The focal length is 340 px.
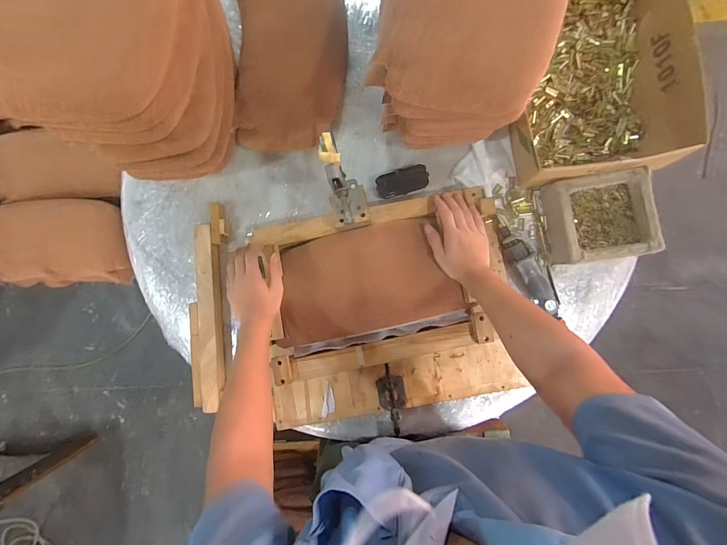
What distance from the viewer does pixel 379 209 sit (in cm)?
69.8

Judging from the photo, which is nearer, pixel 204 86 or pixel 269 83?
pixel 204 86

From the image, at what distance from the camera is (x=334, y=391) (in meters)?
0.74

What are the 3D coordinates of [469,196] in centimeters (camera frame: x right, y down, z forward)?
(20.8, -15.1, 68.2)

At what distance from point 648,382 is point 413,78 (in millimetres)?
1635

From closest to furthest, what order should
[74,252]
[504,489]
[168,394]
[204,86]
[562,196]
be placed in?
[504,489] → [204,86] → [562,196] → [74,252] → [168,394]

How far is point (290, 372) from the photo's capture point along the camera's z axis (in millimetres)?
689

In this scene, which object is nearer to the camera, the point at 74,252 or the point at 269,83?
the point at 269,83

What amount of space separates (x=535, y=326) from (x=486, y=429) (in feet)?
3.64

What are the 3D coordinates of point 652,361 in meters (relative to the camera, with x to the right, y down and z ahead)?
(1.150, 0.352, 1.400)

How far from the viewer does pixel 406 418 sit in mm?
733

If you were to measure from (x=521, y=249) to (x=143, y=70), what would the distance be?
68.7 centimetres

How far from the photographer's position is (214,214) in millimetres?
755

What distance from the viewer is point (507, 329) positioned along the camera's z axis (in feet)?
1.69

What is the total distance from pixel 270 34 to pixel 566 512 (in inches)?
36.11

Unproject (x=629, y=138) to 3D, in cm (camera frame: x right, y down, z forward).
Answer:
(54.0, -27.2, 70.5)

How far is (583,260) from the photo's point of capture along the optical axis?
2.127 ft

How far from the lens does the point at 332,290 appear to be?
0.69 m

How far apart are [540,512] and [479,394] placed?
1.534ft

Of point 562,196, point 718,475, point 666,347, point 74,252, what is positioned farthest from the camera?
point 666,347

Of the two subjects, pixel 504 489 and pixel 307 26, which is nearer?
pixel 504 489

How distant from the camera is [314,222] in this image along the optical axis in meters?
0.72

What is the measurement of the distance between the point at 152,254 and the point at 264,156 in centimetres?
35.1
